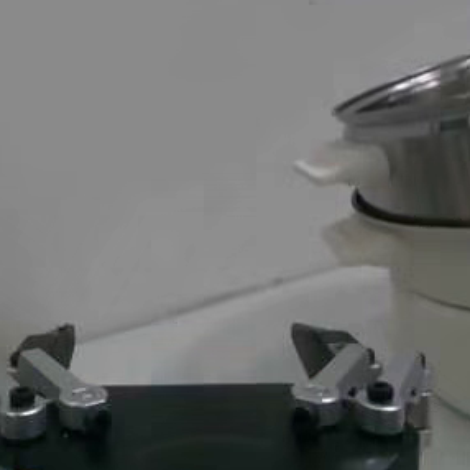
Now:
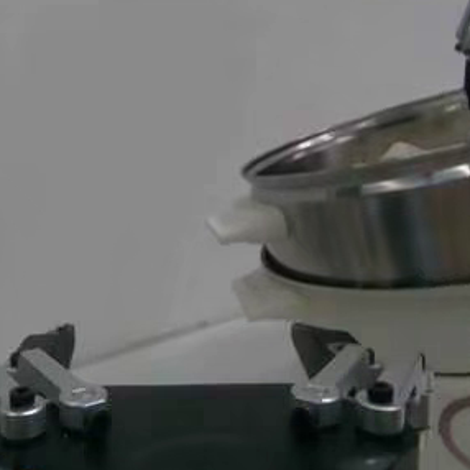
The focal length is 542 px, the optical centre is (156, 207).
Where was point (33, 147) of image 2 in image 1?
[106, 102]
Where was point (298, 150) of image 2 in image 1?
[394, 92]
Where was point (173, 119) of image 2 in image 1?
[248, 70]
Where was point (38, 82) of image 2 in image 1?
[110, 36]
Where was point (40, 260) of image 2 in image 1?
[113, 216]
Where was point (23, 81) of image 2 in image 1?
[96, 35]
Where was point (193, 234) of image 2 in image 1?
[267, 189]
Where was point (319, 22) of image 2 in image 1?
out of view
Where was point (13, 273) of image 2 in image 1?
[88, 229]
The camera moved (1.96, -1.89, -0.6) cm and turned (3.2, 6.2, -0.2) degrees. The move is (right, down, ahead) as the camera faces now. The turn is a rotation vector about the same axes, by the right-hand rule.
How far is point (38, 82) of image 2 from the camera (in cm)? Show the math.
Match in image 1: (110, 36)
Lens distortion: small
Without the rotation = (110, 36) rotated by (-3.2, -6.2, 0.2) degrees = (52, 66)
Shift in y = 66 - 82 = -16 px
Pixels from centre = 66 - 207 = -141 px
Depth = (focal length × move down - pixels from centre × move ahead) / shift = (542 × (-1.89) - (-141) × (-0.6)) / (-16) = (-1024.38 - 84.6) / (-16) = -1108.98 / (-16) = 69.3 cm
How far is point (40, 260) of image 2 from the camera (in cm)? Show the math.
Match in image 1: (113, 216)
Lens distortion: small
Without the rotation = (113, 216) rotated by (-3.2, -6.2, 0.2) degrees = (53, 246)
Shift in y = 246 - 260 = -14 px
Pixels from centre = 246 - 207 = 39 px
Depth = (focal length × move down - pixels from centre × move ahead) / shift = (542 × (-1.89) - 39 × (-0.6)) / (-14) = (-1024.38 - (-23.4)) / (-14) = -1000.98 / (-14) = 71.5 cm
